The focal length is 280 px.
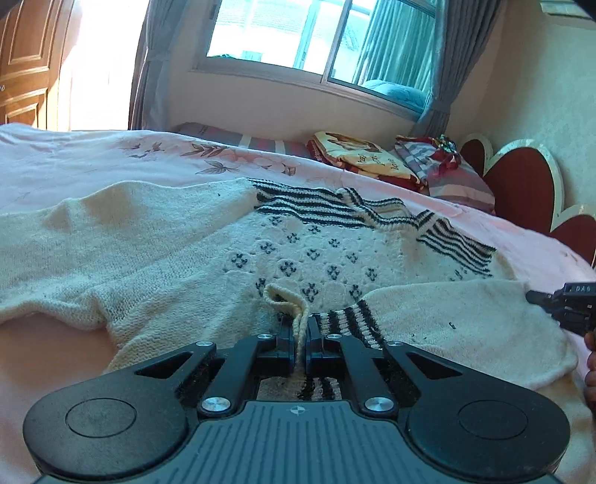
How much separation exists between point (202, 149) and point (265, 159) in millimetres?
93

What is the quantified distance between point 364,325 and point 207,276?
0.11 m

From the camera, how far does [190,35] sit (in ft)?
4.15

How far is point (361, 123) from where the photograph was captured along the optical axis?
1754mm

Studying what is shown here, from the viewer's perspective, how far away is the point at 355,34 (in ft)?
7.40

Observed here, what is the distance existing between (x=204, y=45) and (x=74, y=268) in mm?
1894

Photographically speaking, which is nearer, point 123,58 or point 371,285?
point 371,285

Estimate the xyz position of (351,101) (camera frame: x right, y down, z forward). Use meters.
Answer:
(0.355, -1.074, 1.677)

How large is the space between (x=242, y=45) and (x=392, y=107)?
1.16 meters

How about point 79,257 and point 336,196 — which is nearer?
point 79,257

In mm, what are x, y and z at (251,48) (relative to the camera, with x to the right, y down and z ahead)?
(-331, -1458, 1511)

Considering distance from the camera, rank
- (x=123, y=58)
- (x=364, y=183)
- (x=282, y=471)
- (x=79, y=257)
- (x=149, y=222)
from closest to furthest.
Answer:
(x=282, y=471), (x=79, y=257), (x=149, y=222), (x=364, y=183), (x=123, y=58)

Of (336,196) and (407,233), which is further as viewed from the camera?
(336,196)

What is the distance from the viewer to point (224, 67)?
1456 mm

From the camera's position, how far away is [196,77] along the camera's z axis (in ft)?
4.75

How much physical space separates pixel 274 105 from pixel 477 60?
5.392 feet

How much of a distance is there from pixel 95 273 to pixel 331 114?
6.152 feet

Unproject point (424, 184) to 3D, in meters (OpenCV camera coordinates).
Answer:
(0.654, -0.387, 1.331)

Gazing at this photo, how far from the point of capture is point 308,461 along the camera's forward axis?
0.04m

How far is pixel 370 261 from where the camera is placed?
243mm

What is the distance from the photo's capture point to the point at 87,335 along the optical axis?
0.391 feet

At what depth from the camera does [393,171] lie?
4.207 feet

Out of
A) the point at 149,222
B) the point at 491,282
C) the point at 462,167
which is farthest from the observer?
the point at 462,167
